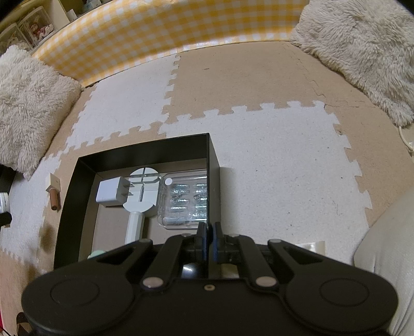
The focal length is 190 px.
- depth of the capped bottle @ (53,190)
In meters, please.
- Roughly 0.294m.
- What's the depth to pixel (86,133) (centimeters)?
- Estimated at 37.7cm.
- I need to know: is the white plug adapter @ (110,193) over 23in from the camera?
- No
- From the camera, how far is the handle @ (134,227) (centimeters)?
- Estimated at 21.5cm.
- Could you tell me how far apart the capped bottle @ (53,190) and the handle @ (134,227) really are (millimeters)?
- Roughly 244mm in a straight line.
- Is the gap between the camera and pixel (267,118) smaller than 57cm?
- Yes
